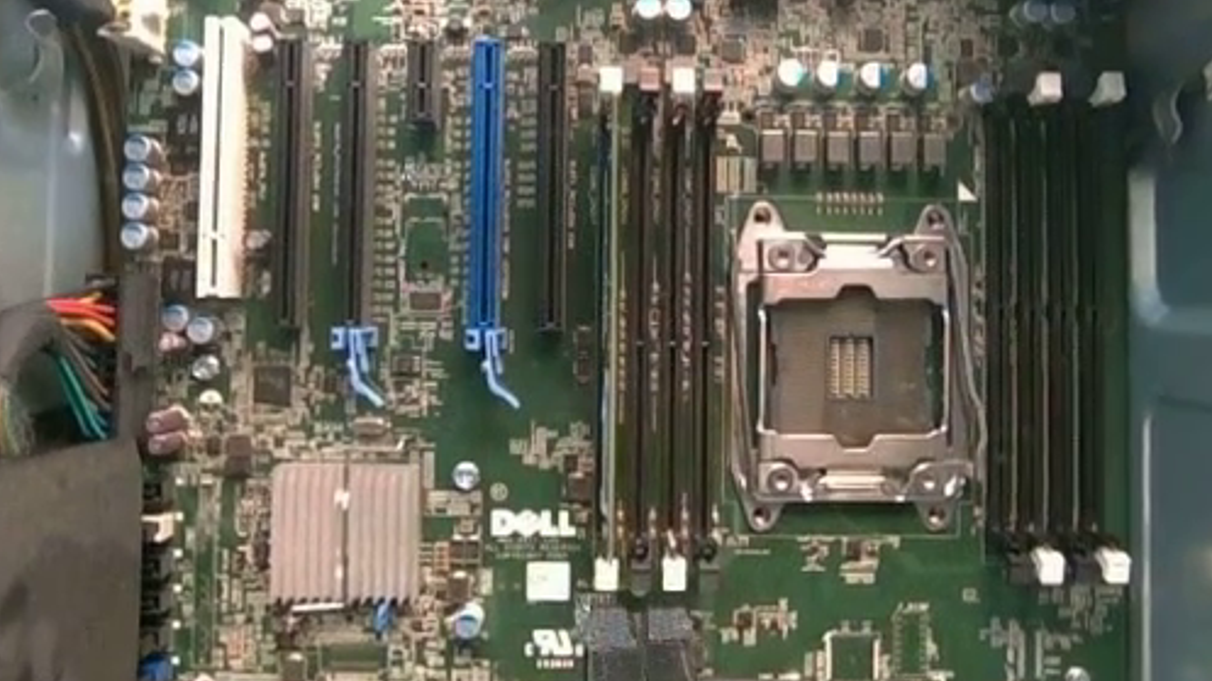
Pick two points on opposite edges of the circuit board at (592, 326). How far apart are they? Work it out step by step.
Real size ≈ 30.7 cm
Endpoints: (166, 333), (1120, 318)
Size in pixels = sqrt((1120 - 166)^2 + (333 - 318)^2) = 954 px
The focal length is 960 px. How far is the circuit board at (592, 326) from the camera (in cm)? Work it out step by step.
Depth = focal length * real size / size in pixels = 960 * 30.7 / 954 = 30.9 cm
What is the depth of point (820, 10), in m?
0.32
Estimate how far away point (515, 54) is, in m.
0.31
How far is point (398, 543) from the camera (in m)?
0.30
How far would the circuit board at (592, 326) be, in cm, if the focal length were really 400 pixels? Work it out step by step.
Depth = focal length * real size / size in pixels = 400 * 30.7 / 954 = 12.9 cm
